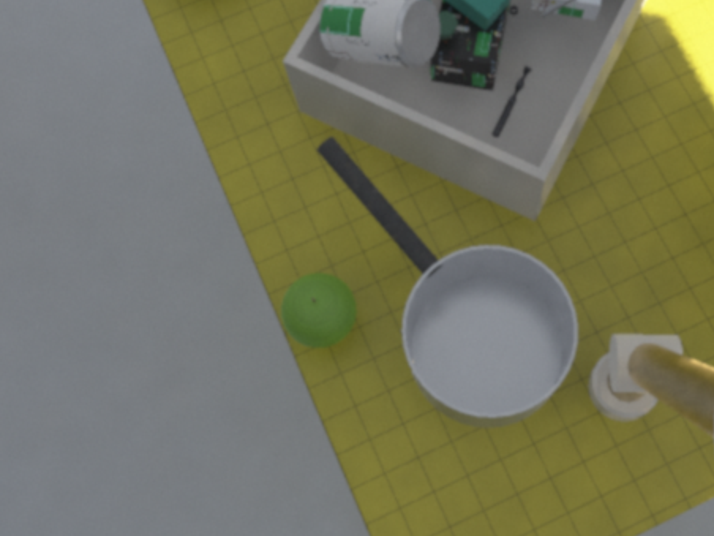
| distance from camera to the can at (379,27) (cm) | 98 |
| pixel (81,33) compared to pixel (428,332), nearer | pixel (428,332) |
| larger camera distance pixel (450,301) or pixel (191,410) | pixel (191,410) |
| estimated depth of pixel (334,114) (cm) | 110 |
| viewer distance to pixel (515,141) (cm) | 110 |
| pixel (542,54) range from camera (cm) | 113 |
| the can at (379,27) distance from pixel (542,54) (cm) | 25 |
